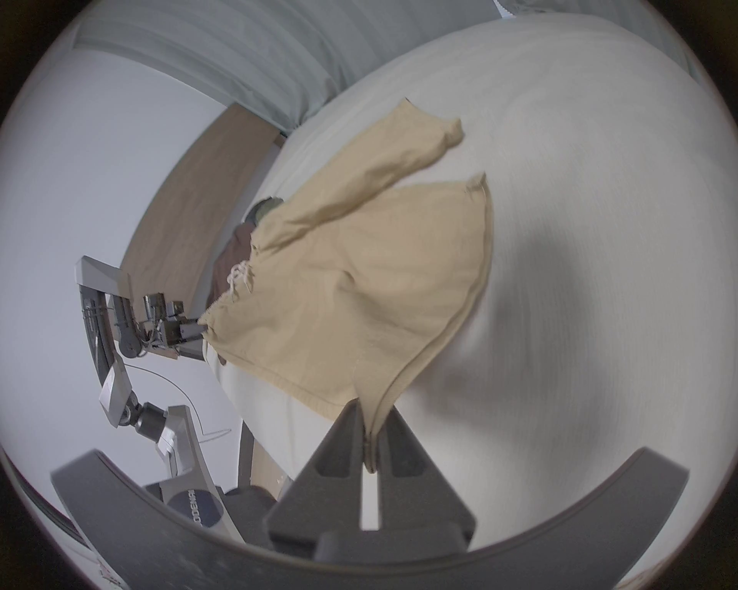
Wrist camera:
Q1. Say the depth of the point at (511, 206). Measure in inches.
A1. Approximately 5.2 inches.

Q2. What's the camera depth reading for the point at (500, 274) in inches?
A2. The camera is 5.0 inches from the point at (500, 274).

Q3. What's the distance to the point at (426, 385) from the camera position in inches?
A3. I'd estimate 5.5 inches.

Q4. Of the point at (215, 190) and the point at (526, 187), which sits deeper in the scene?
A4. The farther one is the point at (215, 190).

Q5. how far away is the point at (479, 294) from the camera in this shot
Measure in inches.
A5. Roughly 5.2 inches.

